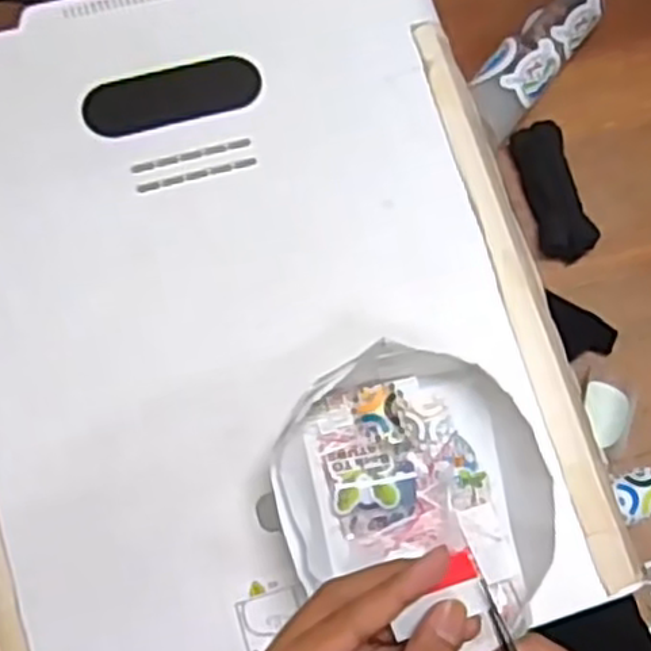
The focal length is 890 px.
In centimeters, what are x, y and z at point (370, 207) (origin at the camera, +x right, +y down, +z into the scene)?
(3.3, -7.9, 63.0)

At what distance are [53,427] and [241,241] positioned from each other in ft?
0.563

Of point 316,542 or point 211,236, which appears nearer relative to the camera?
point 316,542

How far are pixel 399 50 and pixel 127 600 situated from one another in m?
0.423

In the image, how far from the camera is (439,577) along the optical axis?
13.61 inches

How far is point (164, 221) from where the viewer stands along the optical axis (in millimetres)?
640

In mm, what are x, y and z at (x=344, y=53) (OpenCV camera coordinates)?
(17, -192, 670)

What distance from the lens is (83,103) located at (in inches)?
26.31

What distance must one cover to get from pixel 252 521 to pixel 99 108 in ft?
1.012

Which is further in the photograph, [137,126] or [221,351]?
[137,126]

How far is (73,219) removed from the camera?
2.116 ft

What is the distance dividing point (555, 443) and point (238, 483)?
20.8 centimetres

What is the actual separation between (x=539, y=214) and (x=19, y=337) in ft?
1.470

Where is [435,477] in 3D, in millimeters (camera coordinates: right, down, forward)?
(69, 96, 553)

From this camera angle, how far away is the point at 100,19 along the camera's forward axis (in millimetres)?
694

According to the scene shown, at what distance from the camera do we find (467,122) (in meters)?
0.653

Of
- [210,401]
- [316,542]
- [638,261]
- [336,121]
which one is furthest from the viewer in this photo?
[638,261]

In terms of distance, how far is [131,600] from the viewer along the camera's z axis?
55.1 centimetres

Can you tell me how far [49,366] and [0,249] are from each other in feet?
0.295

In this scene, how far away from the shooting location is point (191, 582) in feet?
1.816

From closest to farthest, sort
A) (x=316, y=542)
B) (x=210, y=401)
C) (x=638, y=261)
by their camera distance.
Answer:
(x=316, y=542), (x=210, y=401), (x=638, y=261)

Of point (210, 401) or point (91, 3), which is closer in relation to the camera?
point (210, 401)

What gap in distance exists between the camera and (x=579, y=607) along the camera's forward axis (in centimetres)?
53.0
